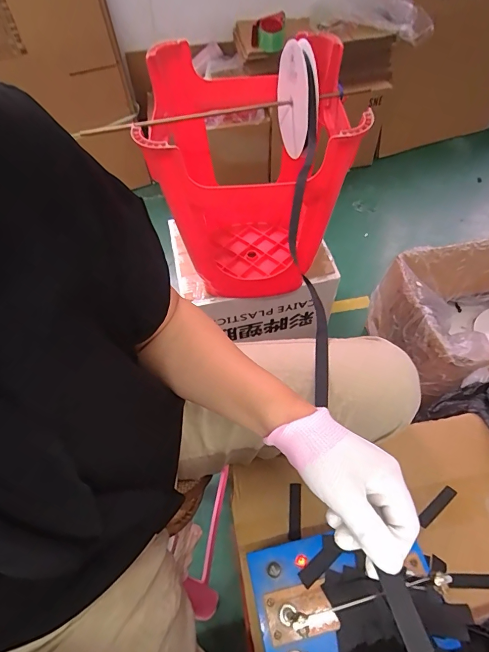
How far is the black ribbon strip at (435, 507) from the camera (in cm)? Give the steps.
Edges: (453, 488), (420, 525)
Physical span ≈ 6.7 cm
Span in pixels = √((453 − 420)² + (525 − 488)²) = 50 px
Focal length ≈ 380 px
Depth = focal length × physical span / span in pixels = 380 × 6.7 / 50 = 50.9 cm
